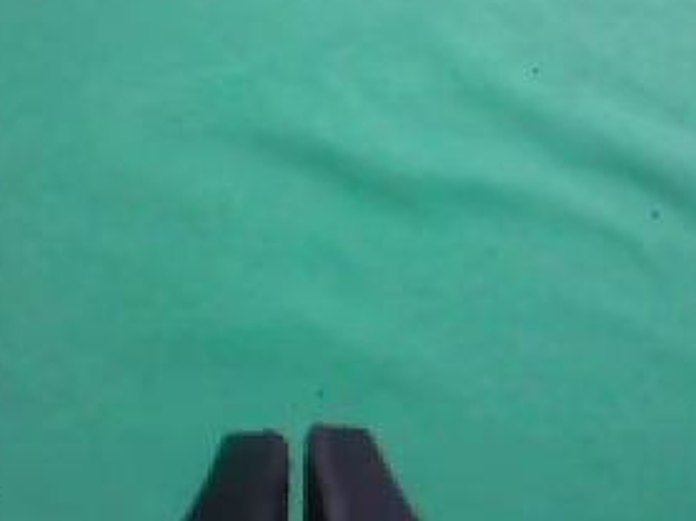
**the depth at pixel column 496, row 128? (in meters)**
0.396 m.

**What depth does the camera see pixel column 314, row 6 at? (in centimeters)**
42.0 cm.

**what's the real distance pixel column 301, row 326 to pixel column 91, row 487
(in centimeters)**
7.4 cm.

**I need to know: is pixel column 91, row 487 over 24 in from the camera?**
No.

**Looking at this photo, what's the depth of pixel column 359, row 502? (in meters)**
0.101 m.

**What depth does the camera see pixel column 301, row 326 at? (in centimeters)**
35.4 cm.

